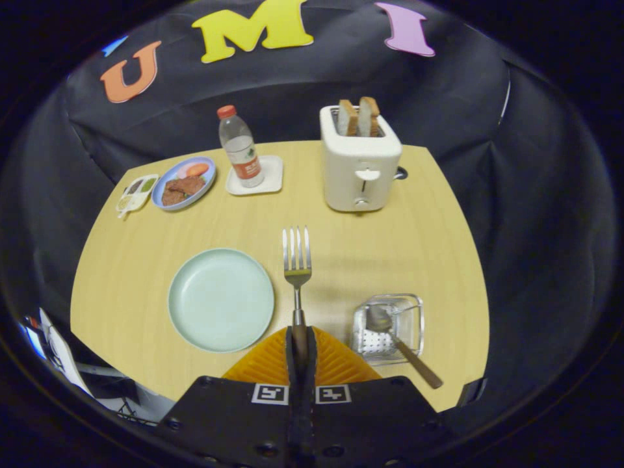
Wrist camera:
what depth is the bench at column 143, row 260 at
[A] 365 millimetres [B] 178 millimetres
A
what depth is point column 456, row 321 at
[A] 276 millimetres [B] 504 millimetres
A
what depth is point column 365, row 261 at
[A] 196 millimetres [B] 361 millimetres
B
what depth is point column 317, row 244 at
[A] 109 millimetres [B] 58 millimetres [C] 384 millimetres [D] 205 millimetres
C
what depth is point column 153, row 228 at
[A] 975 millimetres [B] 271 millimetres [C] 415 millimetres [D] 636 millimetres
C
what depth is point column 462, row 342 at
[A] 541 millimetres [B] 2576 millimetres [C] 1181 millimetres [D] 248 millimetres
D
